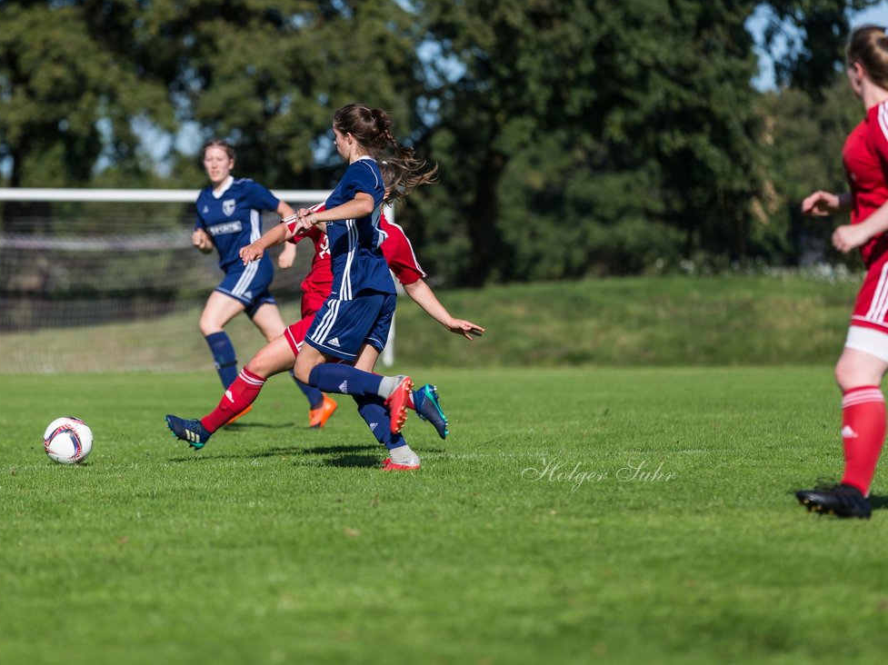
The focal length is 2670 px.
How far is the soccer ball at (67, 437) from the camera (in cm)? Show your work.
Edge pixels: (42, 440), (93, 440)
Real span ≈ 30.4 cm
Span in the image = 93 − 42 = 51 px
Distance = focal length × real span ÷ span in the image = 2670 × 30.4 ÷ 51 = 1591.5 cm
